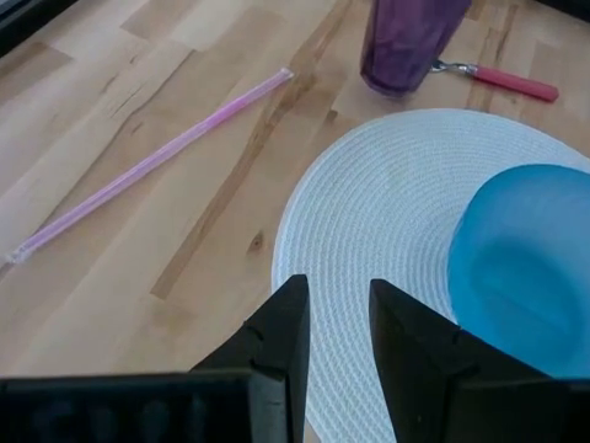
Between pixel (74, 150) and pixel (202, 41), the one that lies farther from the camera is pixel (202, 41).
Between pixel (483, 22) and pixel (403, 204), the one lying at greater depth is pixel (483, 22).
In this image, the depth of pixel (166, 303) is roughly 10.7 in.
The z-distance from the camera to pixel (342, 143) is 13.9 in.
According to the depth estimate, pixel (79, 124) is 13.0 in from the camera.
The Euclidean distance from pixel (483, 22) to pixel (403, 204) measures 11.6 in.
